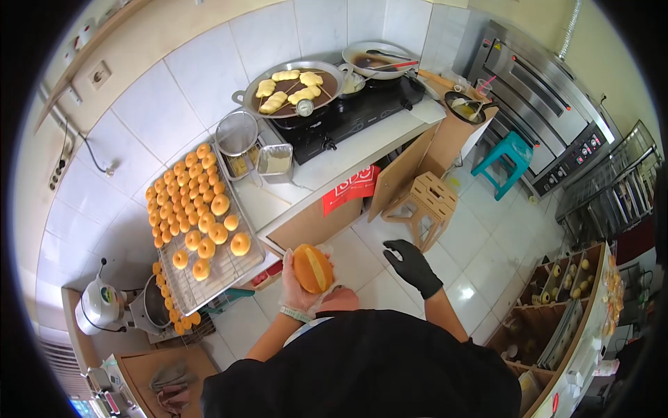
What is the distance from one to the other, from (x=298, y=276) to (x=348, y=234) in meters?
0.868

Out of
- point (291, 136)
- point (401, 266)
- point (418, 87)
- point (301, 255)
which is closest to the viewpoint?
point (401, 266)

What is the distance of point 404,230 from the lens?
1.428 metres

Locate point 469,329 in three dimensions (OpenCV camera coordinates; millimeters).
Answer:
(915, 822, 1182)

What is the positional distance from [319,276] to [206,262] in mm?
383

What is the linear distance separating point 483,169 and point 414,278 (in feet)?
5.363

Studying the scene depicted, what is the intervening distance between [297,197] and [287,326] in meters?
0.431

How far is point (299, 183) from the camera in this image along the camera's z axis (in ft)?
2.336

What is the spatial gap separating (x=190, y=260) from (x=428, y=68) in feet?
4.367

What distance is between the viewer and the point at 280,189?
0.708 m

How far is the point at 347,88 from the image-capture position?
2.478 feet

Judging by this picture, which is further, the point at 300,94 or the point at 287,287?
the point at 300,94

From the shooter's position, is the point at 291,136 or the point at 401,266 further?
the point at 291,136

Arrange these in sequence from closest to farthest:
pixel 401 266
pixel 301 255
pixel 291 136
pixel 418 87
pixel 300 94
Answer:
1. pixel 401 266
2. pixel 301 255
3. pixel 300 94
4. pixel 291 136
5. pixel 418 87

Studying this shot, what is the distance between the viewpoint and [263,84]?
0.645 meters

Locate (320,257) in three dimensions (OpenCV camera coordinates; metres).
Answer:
(-0.050, 0.098, 0.494)

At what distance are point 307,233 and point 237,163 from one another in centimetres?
43.0

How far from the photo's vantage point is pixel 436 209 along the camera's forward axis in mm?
1040

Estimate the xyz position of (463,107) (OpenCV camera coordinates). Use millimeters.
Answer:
(593, -525, 835)

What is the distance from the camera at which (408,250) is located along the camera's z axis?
435 millimetres

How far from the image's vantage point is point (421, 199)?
106.2 centimetres

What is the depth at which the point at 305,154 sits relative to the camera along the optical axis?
69.8 centimetres

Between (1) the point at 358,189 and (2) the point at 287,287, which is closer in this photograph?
(2) the point at 287,287
